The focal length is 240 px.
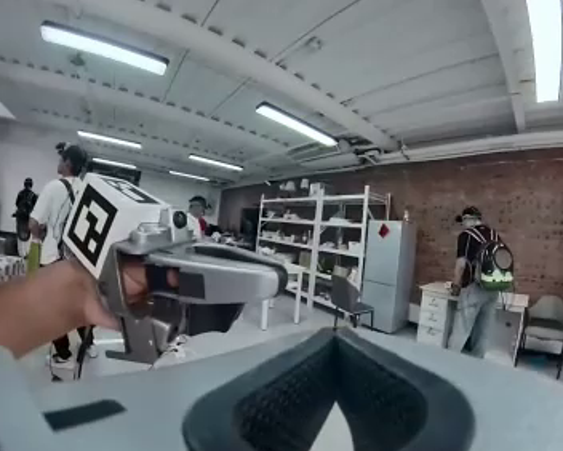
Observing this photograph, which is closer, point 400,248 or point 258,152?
point 400,248

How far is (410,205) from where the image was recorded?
333.8cm

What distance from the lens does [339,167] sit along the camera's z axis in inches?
179.17

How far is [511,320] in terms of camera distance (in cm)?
189.4

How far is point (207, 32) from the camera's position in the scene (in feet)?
5.92

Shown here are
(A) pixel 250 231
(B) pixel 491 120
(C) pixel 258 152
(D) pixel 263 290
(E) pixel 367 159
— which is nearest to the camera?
(D) pixel 263 290

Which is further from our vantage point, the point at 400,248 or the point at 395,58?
the point at 400,248

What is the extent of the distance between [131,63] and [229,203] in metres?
5.70

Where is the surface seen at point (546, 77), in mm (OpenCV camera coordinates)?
(1809, -1054, 872)

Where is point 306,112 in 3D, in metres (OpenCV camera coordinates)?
(0.307, -1.587, 3.183)

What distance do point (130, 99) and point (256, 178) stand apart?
378.4cm

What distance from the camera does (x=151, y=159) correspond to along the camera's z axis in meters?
6.55

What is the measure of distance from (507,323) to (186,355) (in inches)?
138.14

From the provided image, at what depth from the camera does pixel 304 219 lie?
4.94 m

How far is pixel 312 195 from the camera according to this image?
4.37m

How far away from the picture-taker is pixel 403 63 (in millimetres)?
1755

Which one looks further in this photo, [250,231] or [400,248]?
[250,231]

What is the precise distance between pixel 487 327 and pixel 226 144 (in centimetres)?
551.3

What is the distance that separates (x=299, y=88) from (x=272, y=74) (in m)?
0.36

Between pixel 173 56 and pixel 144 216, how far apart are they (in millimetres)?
2935

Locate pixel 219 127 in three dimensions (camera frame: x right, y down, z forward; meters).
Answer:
(-1.138, -1.722, 4.149)

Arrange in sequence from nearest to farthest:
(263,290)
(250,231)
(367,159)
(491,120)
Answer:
(263,290) → (491,120) → (367,159) → (250,231)

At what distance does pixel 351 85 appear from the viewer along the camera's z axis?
7.679ft
